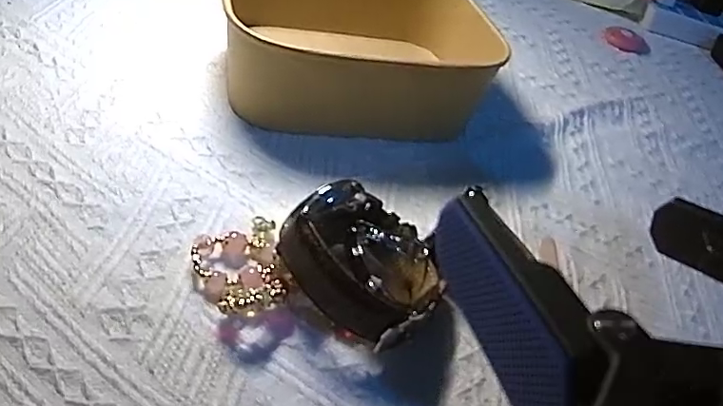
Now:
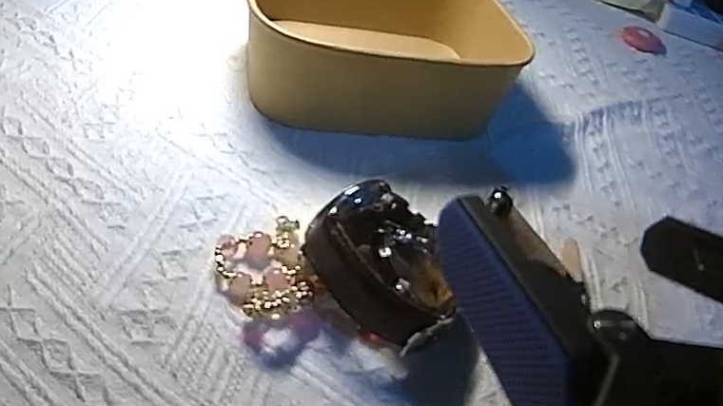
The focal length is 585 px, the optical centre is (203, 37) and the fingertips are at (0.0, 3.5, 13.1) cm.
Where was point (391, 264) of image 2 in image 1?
[363, 263]
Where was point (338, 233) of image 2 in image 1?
[309, 232]
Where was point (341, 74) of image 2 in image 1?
[319, 78]
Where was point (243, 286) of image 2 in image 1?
[218, 285]
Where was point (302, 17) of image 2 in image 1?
[280, 23]
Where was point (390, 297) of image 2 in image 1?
[362, 294]
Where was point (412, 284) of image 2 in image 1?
[385, 282]
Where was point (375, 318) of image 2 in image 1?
[348, 315]
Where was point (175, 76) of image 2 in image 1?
[156, 82]
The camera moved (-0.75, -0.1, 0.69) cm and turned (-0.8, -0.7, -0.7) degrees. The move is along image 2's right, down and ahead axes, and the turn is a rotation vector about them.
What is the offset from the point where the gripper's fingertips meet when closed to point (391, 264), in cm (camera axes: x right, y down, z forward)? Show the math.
Match in image 1: (363, 263)
Lens distortion: too large to triangulate
Estimated depth ≈ 19.5 cm
Right of the camera ≈ 6.9 cm
Down from the camera ≈ 8.3 cm
Offset = (right, down, depth) − fingertips = (6.9, 8.3, 19.5) − (0.0, 3.5, 13.1) = (6.9, 4.8, 6.4) cm
Between the fingers? no
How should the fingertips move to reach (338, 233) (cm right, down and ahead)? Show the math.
Match in image 1: (309, 232)
Lens distortion: too large to triangulate
Estimated depth ≈ 20.0 cm
Right of the camera ≈ 4.9 cm
Down from the camera ≈ 7.1 cm
Offset = (right, down, depth) − fingertips = (4.9, 7.1, 20.0) − (0.0, 3.5, 13.1) = (4.9, 3.6, 6.9) cm
Between the fingers? no
